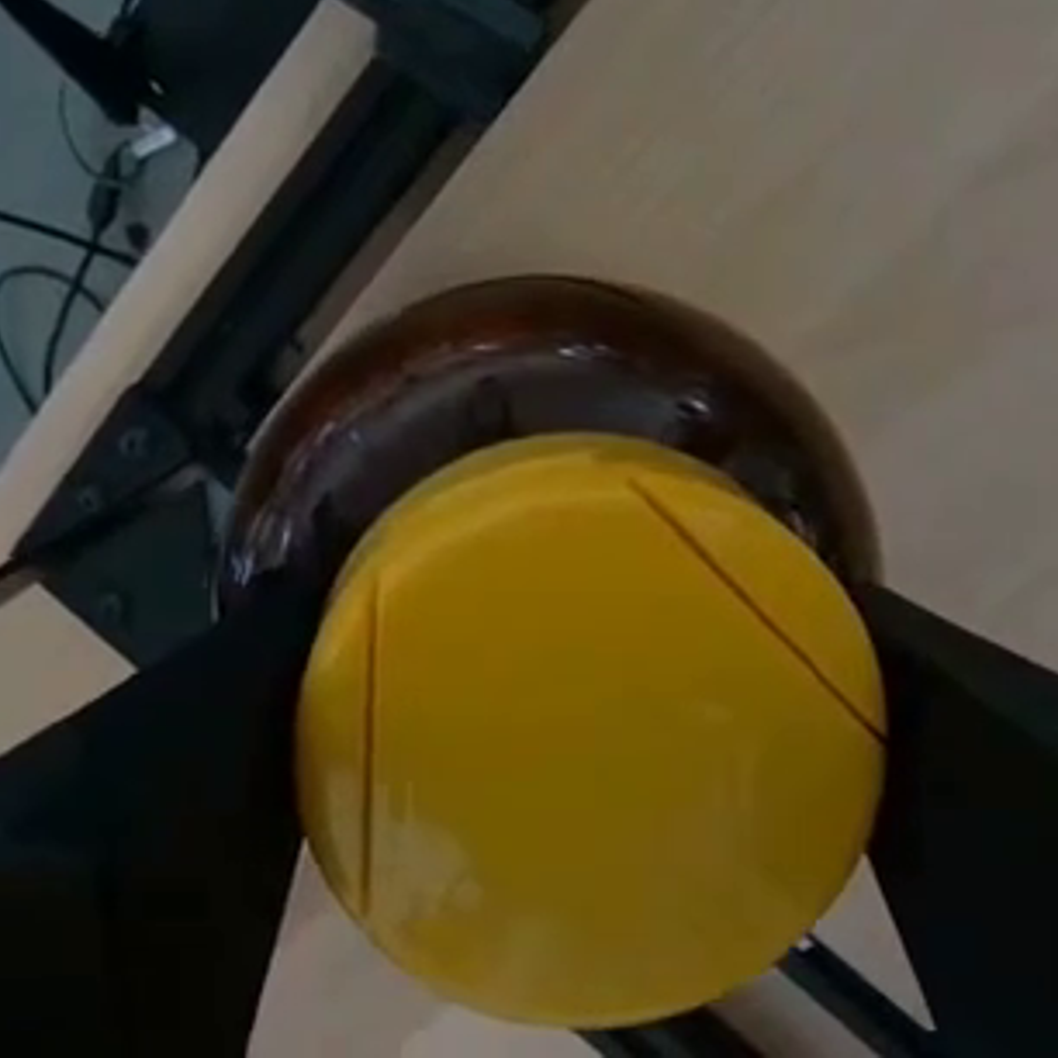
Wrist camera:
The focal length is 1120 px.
[request] How wide is the yellow cap, for grasping purposes?
[reply] roughly 4.5 centimeters
